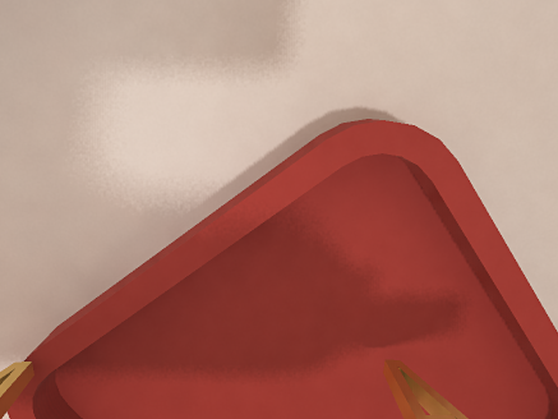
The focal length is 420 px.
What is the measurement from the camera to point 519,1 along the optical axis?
0.343ft

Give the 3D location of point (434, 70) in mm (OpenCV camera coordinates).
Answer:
(39, -34, 108)

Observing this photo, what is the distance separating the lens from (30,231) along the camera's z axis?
0.11 metres

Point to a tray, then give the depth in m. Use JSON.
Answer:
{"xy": [299, 354], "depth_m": 0.122}

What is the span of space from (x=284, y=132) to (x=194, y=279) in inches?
1.86

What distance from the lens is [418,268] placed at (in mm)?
116

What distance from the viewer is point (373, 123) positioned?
94 millimetres

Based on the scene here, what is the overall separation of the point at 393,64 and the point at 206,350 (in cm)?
9.4

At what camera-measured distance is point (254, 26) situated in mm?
104

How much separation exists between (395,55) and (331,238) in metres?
0.05

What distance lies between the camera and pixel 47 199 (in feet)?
0.37

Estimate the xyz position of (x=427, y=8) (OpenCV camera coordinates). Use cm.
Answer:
(3.5, -4.8, 10.4)

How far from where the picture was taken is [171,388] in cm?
12.3

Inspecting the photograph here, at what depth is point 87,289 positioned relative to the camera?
0.389 feet
